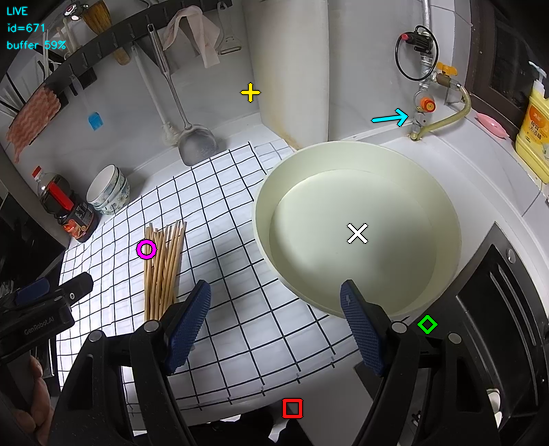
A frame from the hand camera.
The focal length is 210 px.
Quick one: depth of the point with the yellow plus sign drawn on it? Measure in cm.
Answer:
It's about 47.4cm away.
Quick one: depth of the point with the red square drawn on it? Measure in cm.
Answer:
The camera is 19.6cm from the point with the red square drawn on it.
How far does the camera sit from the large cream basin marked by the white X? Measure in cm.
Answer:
Estimated at 29.4cm.
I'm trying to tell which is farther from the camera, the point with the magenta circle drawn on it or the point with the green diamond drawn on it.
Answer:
the point with the magenta circle drawn on it
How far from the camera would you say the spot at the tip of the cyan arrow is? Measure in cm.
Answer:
Approximately 41.6cm.
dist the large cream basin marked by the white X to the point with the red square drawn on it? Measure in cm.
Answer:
That's roughly 25.9cm.
